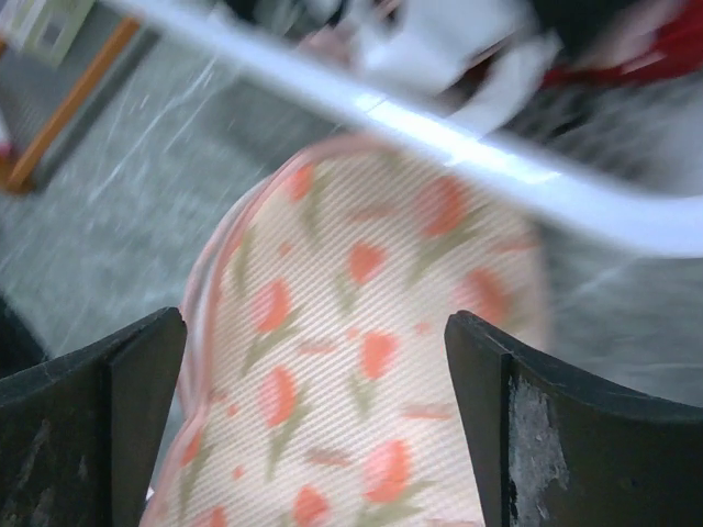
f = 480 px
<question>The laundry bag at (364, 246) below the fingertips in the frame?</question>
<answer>No.</answer>
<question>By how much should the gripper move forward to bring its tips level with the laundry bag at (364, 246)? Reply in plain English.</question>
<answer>The approach-axis offset between the TCP and the laundry bag at (364, 246) is 6 centimetres.</answer>
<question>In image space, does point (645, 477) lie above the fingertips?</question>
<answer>No.</answer>
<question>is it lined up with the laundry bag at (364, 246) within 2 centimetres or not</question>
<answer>No</answer>
